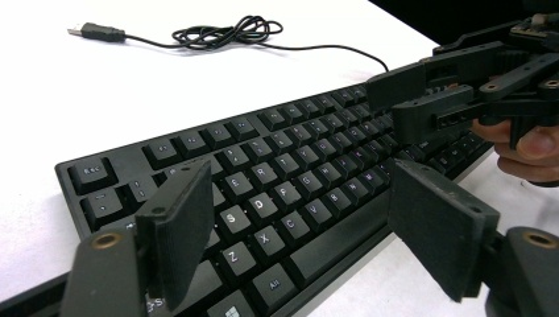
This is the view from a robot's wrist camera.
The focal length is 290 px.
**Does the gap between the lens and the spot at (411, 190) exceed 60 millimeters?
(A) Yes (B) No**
(A) Yes

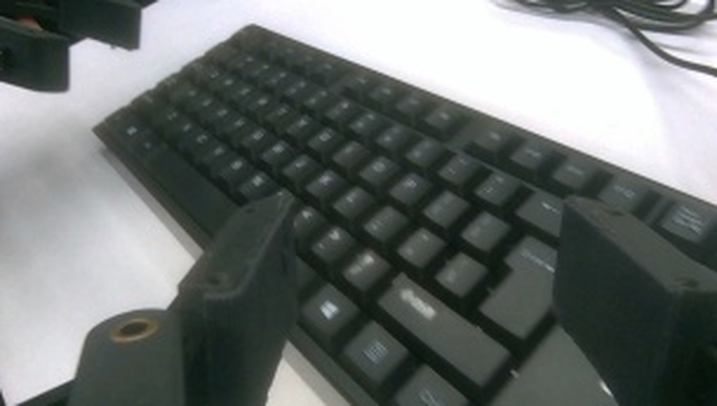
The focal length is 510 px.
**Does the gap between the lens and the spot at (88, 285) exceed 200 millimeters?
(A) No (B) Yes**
(B) Yes

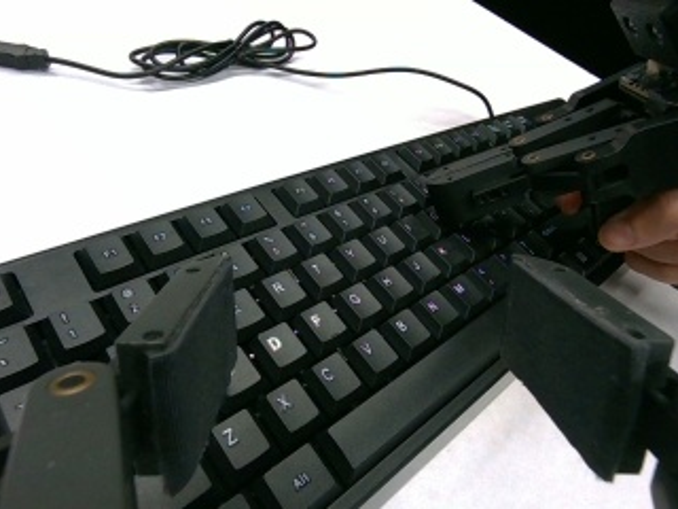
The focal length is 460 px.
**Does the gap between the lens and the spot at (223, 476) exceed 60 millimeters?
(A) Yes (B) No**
(A) Yes

